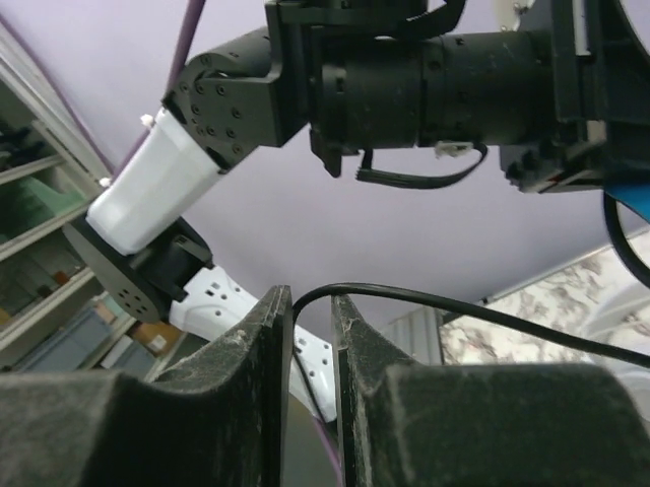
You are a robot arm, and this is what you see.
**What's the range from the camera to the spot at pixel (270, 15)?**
Relative to the camera, the spot at pixel (270, 15) sits at a depth of 187 mm.

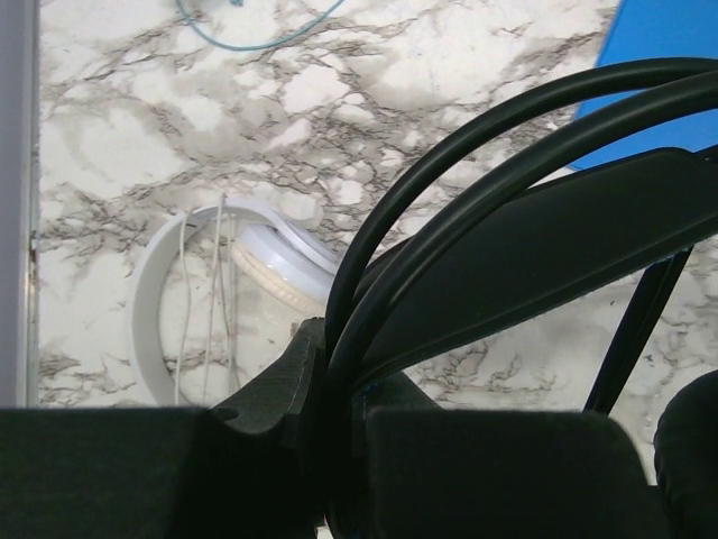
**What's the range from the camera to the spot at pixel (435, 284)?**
Relative to the camera, the spot at pixel (435, 284) sits at a depth of 93 mm.

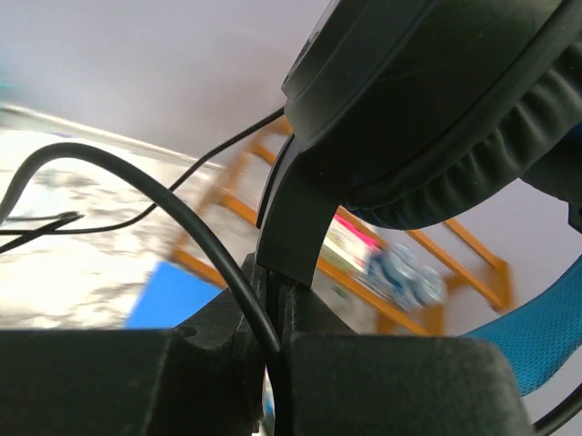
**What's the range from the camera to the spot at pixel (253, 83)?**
Relative to the camera, the spot at pixel (253, 83) sits at a depth of 544 mm.

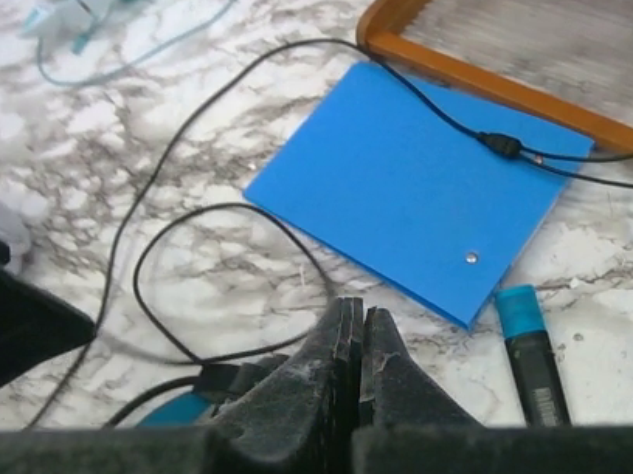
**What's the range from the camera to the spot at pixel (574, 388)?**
Relative to the camera, the spot at pixel (574, 388) sits at a depth of 351 mm.

